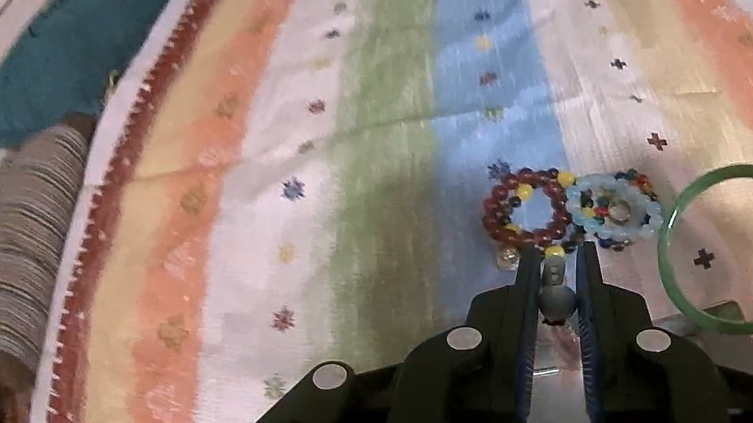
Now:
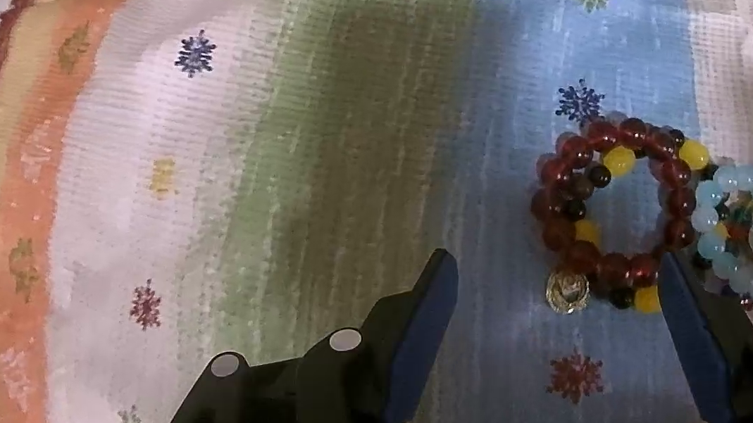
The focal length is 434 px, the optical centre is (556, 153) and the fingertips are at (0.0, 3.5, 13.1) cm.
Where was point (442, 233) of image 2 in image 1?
[442, 249]
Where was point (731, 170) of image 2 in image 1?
[587, 179]
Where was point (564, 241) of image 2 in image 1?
[502, 235]
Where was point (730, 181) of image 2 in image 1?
[586, 184]
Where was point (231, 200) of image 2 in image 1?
[331, 253]
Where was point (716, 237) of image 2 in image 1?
[585, 215]
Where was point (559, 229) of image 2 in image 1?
[498, 230]
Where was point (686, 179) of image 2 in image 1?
[560, 190]
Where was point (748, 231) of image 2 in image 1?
[609, 208]
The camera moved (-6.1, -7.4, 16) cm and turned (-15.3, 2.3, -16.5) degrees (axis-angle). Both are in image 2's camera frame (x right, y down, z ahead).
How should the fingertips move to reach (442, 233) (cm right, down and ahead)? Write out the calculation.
Match in image 1: (442, 249)
Lens distortion: small
With the camera's turn undone = (442, 249) rotated by (15.3, -2.3, 16.5) degrees = (419, 95)
Shift in y = 95 − 233 = -138 px
Pixels from centre = 95 − 153 = -58 px
Depth = (focal length × move down − pixels from centre × move ahead) ÷ shift = (434 × (-7.4) − (-58) × 16) ÷ (-138) = (-3211.6 − (-928)) ÷ (-138) = -2283.6 ÷ (-138) = 16.5 cm
Right of the camera ≈ -4.5 cm
Down from the camera ≈ 3.2 cm
Offset = (right, down, depth) − fingertips = (-4.5, 3.2, 16.5) − (0.0, 3.5, 13.1) = (-4.5, -0.3, 3.4) cm
If I closed now, would that point be between the fingertips? no
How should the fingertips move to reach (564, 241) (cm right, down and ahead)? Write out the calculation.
Match in image 1: (502, 235)
Lens distortion: small
With the camera's turn undone = (502, 235) rotated by (15.3, -2.3, 16.5) degrees = (481, 99)
Shift in y = 99 − 241 = -142 px
Pixels from centre = 99 − 153 = -54 px
Depth = (focal length × move down − pixels from centre × move ahead) ÷ shift = (434 × (-7.4) − (-54) × 16) ÷ (-142) = (-3211.6 − (-864)) ÷ (-142) = -2347.6 ÷ (-142) = 16.5 cm
Right of the camera = (x − centre x) × depth ÷ focal length = (564 − 556) × 16.5 ÷ 434 = 0.3 cm
Down from the camera = (y − centre y) × depth ÷ focal length = (241 − 153) × 16.5 ÷ 434 = 3.3 cm
Offset = (right, down, depth) − fingertips = (0.3, 3.3, 16.5) − (0.0, 3.5, 13.1) = (0.3, -0.2, 3.4) cm
If I closed now, would that point be between the fingertips? no
